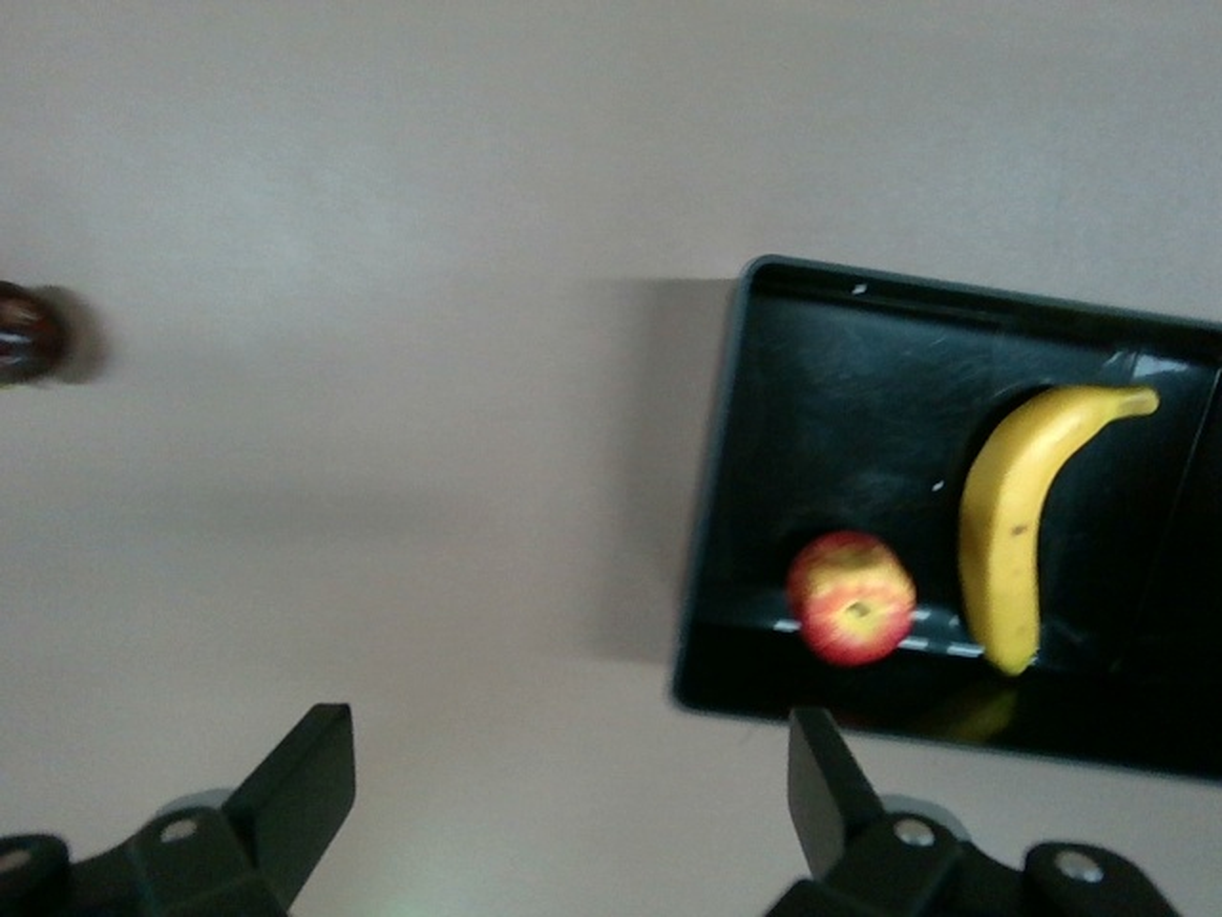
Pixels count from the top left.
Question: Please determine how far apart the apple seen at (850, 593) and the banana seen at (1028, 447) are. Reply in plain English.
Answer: The apple seen at (850, 593) and the banana seen at (1028, 447) are 0.134 metres apart.

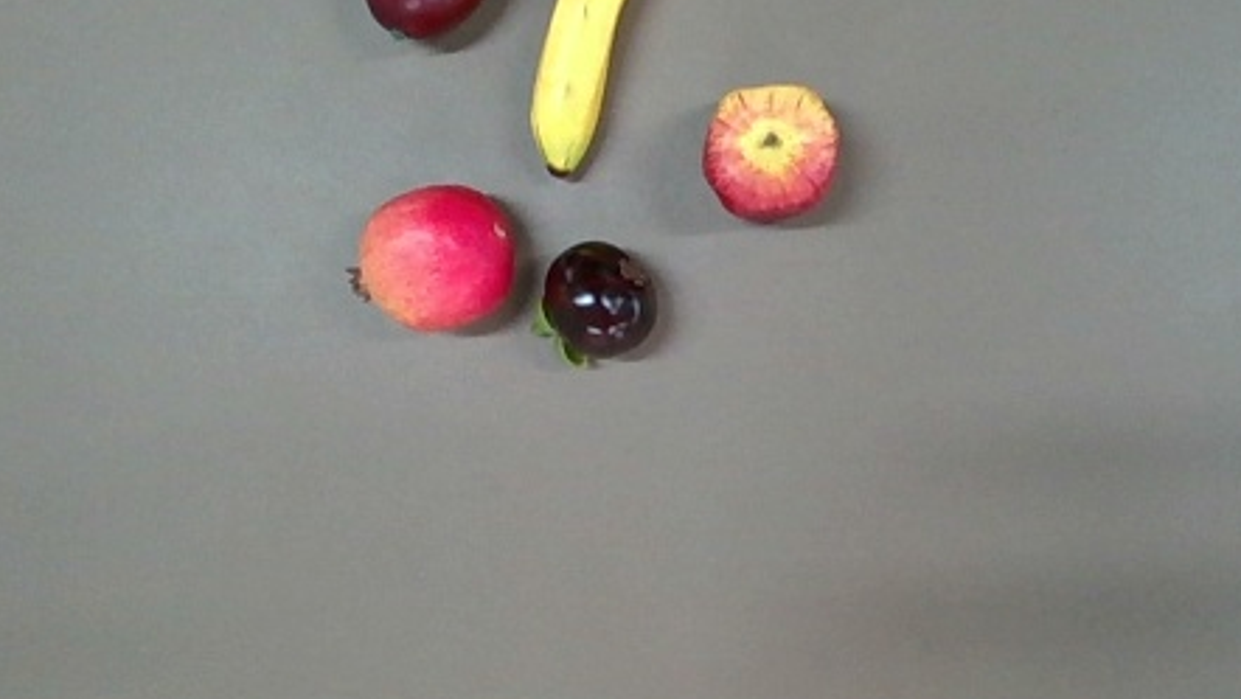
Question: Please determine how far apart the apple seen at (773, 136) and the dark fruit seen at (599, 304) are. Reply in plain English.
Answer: The apple seen at (773, 136) and the dark fruit seen at (599, 304) are 0.120 metres apart.

